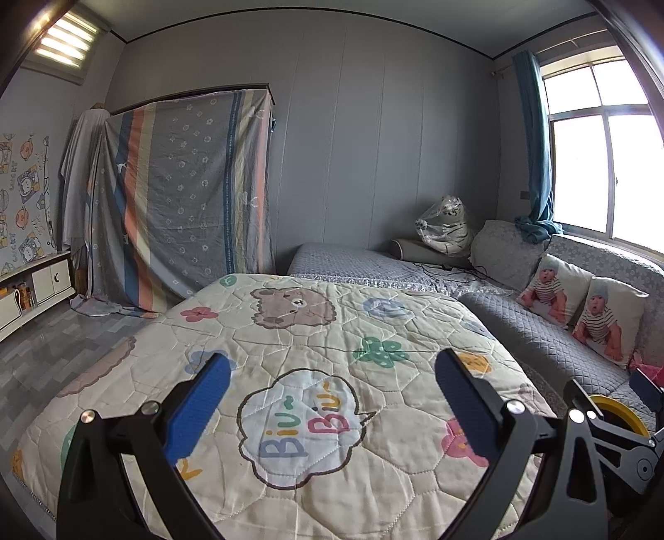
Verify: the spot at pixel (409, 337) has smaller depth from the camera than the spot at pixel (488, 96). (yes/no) Yes.
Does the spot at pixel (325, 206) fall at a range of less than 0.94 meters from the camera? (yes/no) No.
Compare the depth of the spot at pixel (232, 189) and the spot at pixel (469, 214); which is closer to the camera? The spot at pixel (232, 189).
